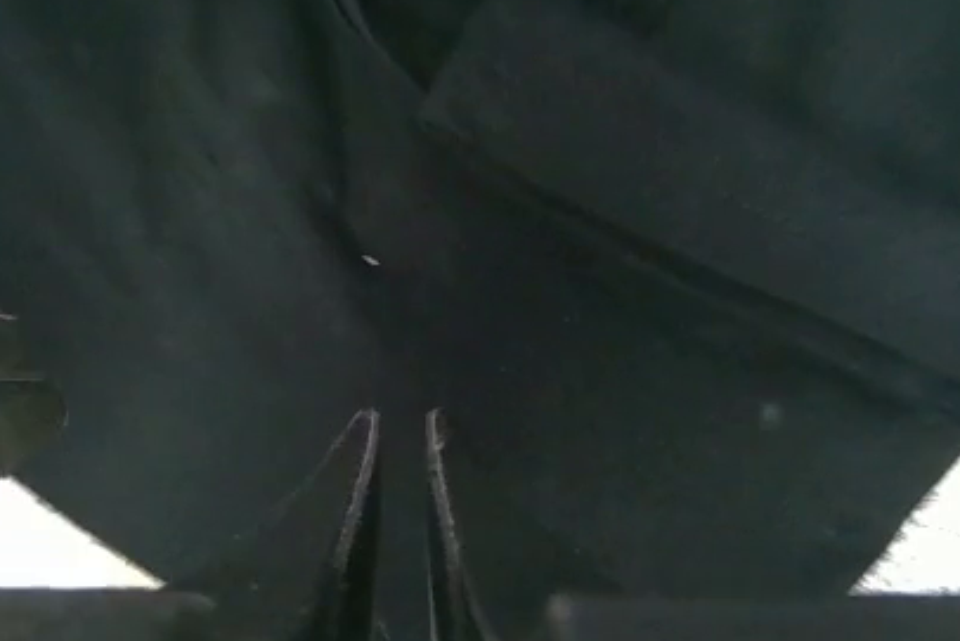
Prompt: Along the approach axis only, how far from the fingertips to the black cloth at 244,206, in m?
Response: approx. 0.073 m

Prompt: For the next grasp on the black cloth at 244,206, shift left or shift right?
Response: left

